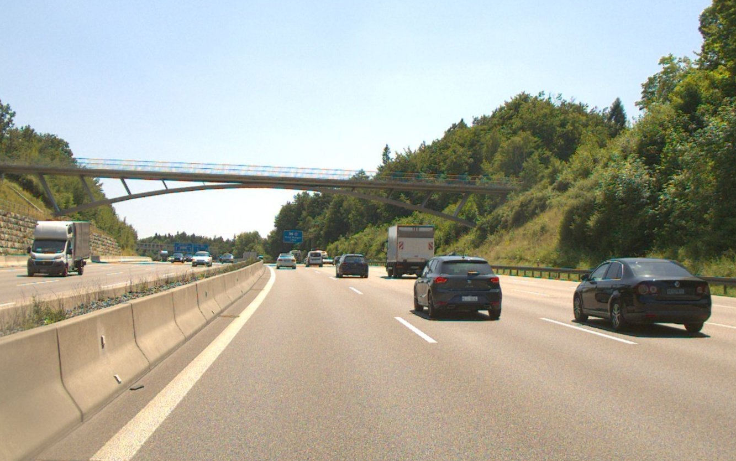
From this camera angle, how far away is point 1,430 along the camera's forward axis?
19.5ft

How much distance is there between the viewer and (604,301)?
18845 mm

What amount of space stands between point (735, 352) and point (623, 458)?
8.52 m

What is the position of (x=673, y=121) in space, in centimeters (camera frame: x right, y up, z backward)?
(2195, 745, -6525)

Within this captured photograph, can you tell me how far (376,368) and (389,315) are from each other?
392 inches

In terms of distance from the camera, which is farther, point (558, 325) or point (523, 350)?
point (558, 325)

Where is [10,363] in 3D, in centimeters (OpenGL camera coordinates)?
(-262, -93, -644)

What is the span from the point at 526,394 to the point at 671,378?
243 centimetres

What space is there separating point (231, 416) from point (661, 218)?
179 feet

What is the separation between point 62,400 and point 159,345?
4851 millimetres

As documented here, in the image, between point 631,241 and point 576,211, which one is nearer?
point 631,241

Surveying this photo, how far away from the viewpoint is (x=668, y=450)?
713cm

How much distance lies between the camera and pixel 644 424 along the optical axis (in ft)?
27.0

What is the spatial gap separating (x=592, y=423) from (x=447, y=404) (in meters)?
1.50

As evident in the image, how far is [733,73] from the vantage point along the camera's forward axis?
63100mm

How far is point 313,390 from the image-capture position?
991cm

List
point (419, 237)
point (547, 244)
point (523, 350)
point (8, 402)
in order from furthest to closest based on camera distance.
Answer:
point (547, 244) > point (419, 237) > point (523, 350) > point (8, 402)

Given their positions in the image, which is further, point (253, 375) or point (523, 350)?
point (523, 350)

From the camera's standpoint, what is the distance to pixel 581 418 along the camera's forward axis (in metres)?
8.37

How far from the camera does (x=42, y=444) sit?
255 inches

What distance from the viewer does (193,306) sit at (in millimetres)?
17227

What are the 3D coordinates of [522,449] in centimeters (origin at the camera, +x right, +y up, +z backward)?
(122, -164, -705)

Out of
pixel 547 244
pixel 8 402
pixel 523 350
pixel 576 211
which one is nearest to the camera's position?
pixel 8 402
